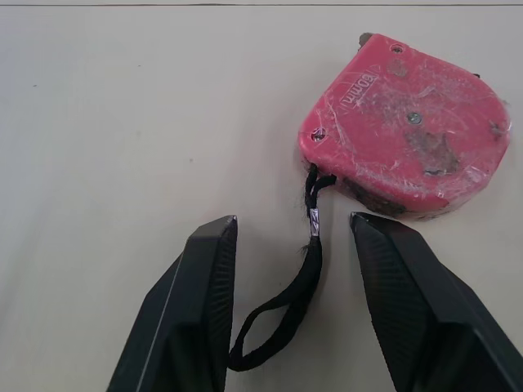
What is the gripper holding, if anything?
It isn't holding anything.
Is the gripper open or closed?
It's open.
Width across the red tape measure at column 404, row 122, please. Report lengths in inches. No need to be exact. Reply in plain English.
Around 2 in, I'd say.
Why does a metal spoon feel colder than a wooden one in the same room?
Metal conducts heat away from your hand faster than wood does.
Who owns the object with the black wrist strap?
I can't tell who owns it from the photo.
